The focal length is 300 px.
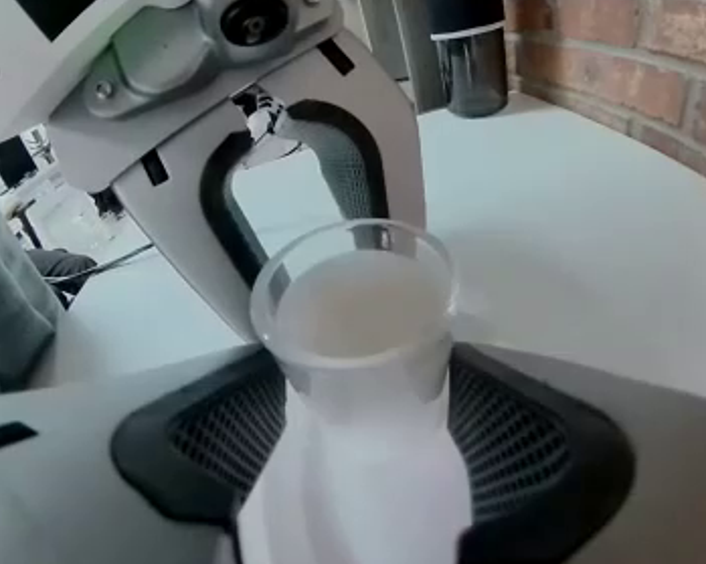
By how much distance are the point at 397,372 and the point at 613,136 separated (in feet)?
1.08

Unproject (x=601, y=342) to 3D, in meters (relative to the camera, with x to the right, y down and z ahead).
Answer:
(0.122, 0.037, 0.131)

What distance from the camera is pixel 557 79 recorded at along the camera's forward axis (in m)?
0.27

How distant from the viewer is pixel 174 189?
0.10 meters

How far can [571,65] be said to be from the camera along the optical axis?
238 mm

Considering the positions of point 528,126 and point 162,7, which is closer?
point 162,7

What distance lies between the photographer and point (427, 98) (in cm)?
41.0

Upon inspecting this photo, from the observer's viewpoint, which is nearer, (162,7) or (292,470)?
(162,7)

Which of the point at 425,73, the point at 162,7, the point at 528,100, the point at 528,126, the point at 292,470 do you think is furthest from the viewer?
the point at 425,73

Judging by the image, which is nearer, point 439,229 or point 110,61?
point 110,61

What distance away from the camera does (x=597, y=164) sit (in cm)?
20.8

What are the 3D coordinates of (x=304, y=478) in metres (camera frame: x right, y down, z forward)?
(-0.020, 0.085, 0.127)

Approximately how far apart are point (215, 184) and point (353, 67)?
72mm

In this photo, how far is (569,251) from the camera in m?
0.17

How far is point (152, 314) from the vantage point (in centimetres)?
23.4

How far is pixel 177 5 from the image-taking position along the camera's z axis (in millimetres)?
64

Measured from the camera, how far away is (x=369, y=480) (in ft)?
0.40

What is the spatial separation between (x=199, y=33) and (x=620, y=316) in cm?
22.7

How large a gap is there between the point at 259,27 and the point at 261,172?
334 mm

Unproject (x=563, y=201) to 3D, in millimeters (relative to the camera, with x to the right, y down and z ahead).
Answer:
(160, -54, 197)

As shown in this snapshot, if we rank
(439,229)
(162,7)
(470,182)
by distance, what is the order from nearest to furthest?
1. (162,7)
2. (439,229)
3. (470,182)

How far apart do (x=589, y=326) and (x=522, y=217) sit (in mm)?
95

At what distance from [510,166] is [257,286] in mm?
253
